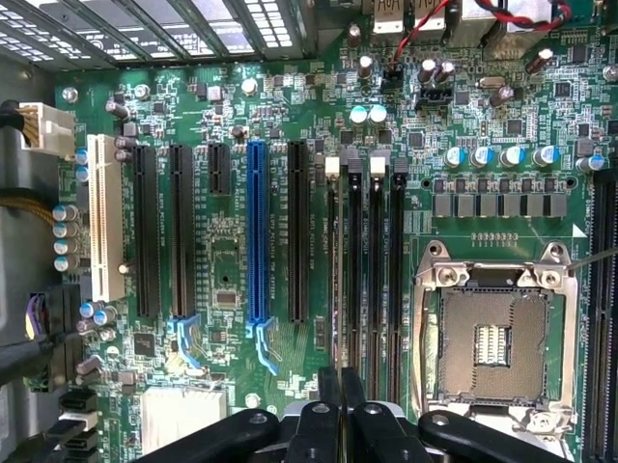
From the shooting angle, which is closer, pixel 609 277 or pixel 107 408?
pixel 609 277

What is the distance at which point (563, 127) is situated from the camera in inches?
6.99

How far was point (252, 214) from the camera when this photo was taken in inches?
7.45

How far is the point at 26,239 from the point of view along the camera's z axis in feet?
0.65

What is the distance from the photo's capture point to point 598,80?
0.17 metres

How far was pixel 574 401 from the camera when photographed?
0.18m

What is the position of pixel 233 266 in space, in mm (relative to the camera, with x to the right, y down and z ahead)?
(-40, 16, 202)

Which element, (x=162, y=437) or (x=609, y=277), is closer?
(x=609, y=277)

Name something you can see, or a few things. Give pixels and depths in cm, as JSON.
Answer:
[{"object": "ram", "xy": [335, 270], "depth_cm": 19.2}, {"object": "green motherboard", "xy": [232, 289], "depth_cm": 20.2}, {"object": "open processor socket", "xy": [493, 342], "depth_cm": 18.6}]

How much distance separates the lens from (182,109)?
7.86 inches

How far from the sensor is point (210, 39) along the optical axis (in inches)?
6.83

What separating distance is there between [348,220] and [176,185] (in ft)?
0.29

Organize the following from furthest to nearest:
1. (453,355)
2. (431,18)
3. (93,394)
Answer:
(93,394)
(453,355)
(431,18)

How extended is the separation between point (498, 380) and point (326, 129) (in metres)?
0.15

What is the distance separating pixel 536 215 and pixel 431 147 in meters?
0.06

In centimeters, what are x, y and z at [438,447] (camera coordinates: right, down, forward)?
(3.1, 5.0, 8.9)

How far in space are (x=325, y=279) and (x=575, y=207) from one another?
0.407ft

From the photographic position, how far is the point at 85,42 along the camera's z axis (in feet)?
0.57
